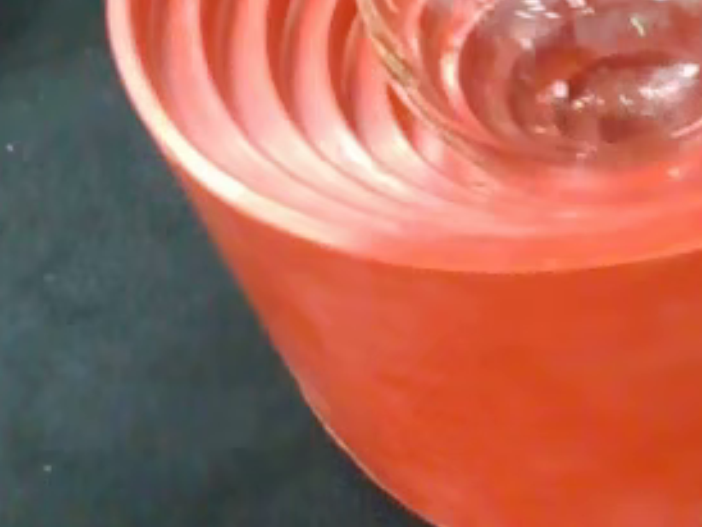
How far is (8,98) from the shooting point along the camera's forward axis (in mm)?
226

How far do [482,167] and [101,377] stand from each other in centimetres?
5.8

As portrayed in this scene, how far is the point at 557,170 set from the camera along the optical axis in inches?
6.07

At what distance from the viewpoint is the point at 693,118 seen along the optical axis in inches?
5.91

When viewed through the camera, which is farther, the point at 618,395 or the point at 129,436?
the point at 129,436

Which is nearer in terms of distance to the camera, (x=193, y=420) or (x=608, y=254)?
(x=608, y=254)

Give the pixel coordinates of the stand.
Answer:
(693, 361)

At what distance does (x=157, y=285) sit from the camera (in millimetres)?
196

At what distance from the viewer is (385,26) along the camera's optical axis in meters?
0.152

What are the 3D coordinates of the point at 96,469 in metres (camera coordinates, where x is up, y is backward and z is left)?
(-0.023, -0.181, 0.028)

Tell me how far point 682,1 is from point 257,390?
0.068 meters

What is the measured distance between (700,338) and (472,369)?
2.0cm

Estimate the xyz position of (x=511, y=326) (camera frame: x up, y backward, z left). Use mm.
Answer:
(-5, -124, -13)

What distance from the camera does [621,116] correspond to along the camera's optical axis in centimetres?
15.2

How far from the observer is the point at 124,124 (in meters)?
0.216

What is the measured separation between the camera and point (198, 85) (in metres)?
0.148

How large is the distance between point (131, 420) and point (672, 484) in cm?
6.9

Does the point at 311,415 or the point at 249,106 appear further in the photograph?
the point at 311,415
